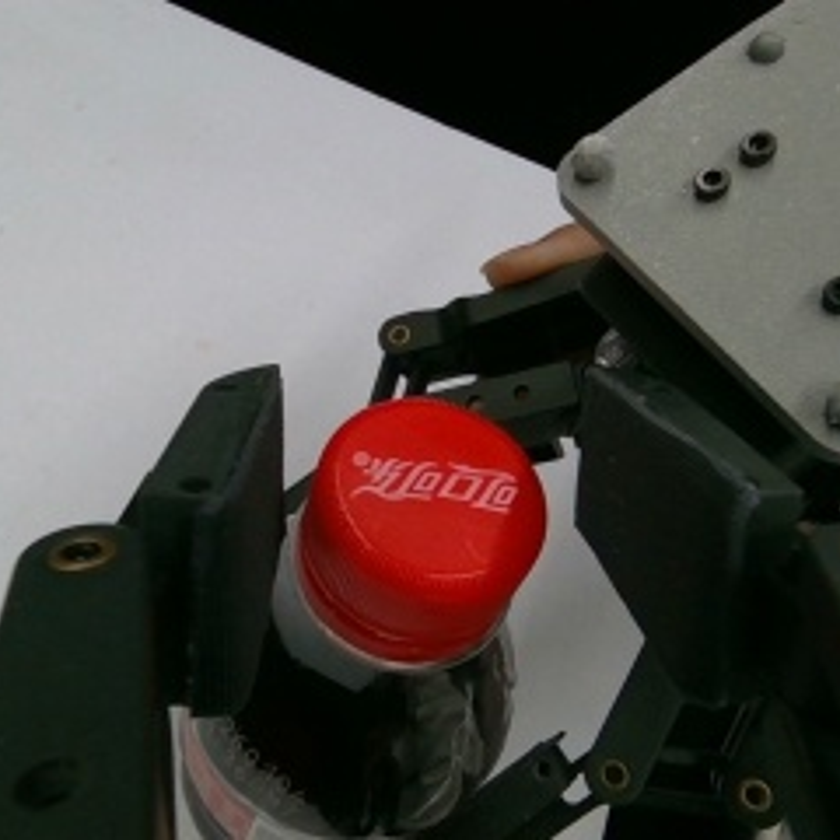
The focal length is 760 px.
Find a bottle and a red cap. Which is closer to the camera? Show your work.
Bottle: at (358, 743), depth ≈ 12.5 cm
Red cap: at (425, 509), depth ≈ 9.1 cm
Compare the depths: 9.1 < 12.5
Closer: red cap
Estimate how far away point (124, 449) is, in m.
0.307
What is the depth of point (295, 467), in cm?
32.0
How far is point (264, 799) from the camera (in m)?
0.128
